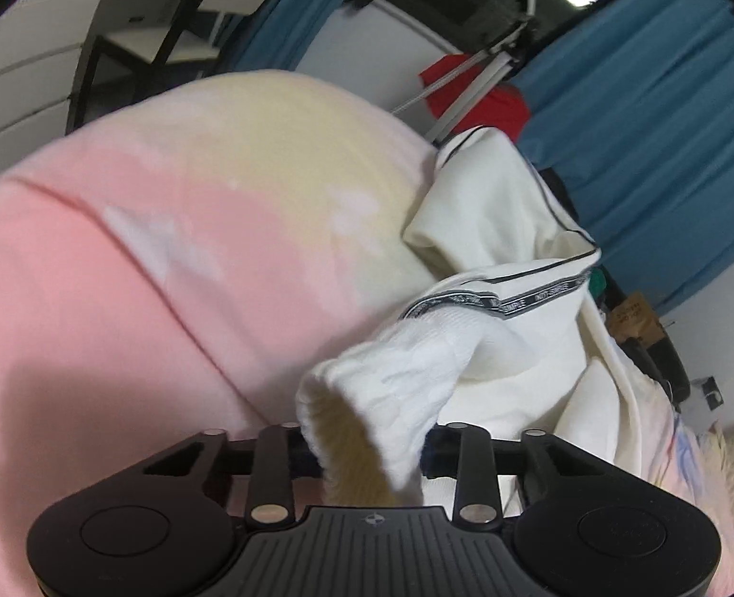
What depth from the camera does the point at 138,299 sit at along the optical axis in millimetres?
151

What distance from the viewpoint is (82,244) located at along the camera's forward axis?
0.473 ft

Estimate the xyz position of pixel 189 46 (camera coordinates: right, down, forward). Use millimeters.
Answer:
(-655, -940, 945)

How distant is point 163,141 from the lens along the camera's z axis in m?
0.220

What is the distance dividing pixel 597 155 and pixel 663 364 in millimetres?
1166

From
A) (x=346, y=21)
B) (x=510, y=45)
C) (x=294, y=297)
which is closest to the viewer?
(x=294, y=297)

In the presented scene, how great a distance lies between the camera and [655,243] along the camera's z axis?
1528 mm

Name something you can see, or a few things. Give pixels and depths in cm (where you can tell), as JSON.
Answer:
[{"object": "dark lettered trim band", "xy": [529, 298]}, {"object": "red cloth", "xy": [499, 109], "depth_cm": 108.3}, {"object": "white garment", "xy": [506, 230]}]

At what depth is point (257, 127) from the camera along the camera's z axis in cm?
29.3

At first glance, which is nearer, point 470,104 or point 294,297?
point 294,297

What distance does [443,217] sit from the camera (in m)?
0.343

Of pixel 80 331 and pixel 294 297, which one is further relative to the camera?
pixel 294 297

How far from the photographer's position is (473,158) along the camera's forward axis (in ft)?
1.240

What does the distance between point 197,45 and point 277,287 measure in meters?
1.382

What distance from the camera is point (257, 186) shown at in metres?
0.246

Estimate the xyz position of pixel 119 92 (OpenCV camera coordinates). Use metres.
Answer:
(-1.203, -1.031, 1.204)

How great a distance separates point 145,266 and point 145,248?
1.2 centimetres

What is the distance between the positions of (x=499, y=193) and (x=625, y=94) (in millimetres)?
1557
